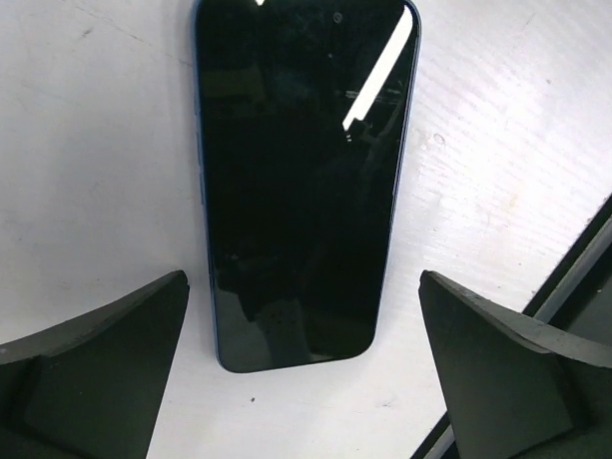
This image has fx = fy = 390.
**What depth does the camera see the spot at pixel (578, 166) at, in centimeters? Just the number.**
17.4

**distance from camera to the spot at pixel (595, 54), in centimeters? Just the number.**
15.2

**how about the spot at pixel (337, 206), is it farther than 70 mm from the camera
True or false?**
True

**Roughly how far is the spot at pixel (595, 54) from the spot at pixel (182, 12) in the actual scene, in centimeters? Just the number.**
15.4

